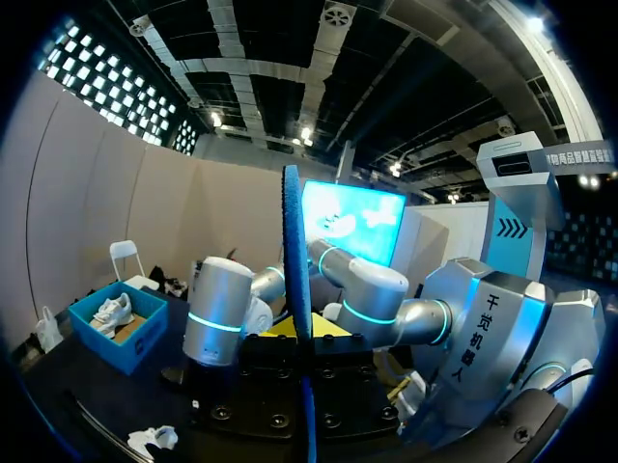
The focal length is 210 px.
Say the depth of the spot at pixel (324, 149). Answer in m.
It's about 7.941 m away.
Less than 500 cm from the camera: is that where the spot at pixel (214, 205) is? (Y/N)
Y.
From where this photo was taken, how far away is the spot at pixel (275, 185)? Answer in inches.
Looks like 94.1 in.
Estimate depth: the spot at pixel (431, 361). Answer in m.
Looks like 0.404 m.
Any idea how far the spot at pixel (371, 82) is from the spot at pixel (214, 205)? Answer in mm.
roughly 5022 mm
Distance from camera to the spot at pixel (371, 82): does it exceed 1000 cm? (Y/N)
N.
